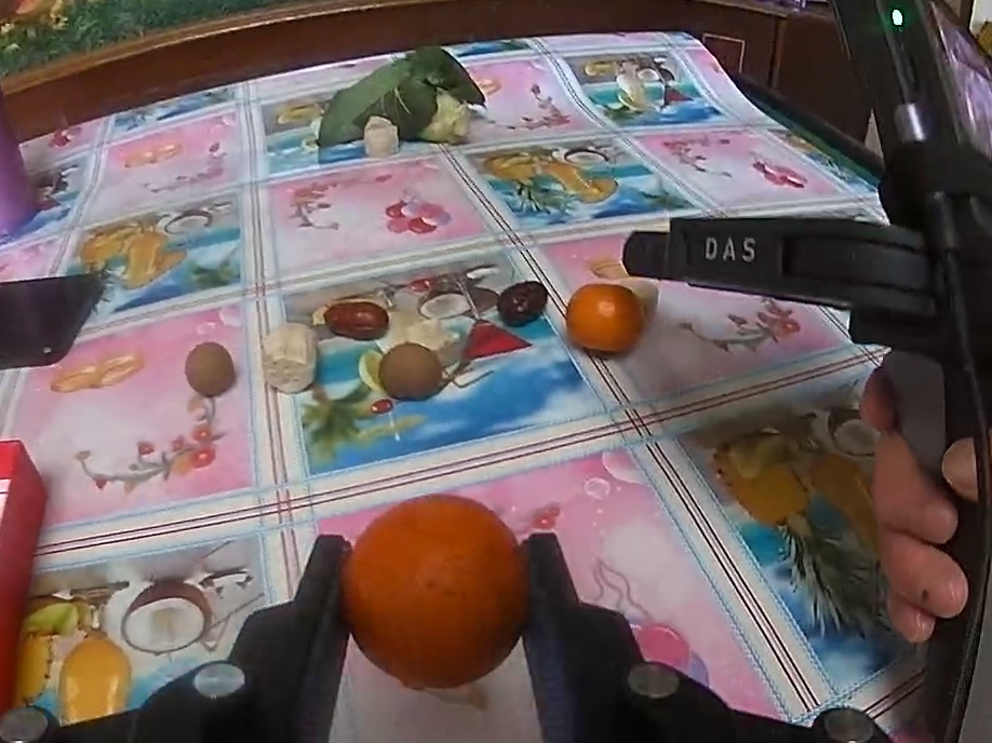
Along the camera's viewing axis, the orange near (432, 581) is 9.7 cm out.
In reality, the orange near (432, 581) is 2.9 cm wide.
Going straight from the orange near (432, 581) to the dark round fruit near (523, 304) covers 22.9 cm.
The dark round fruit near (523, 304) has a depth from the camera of 31.1 cm.
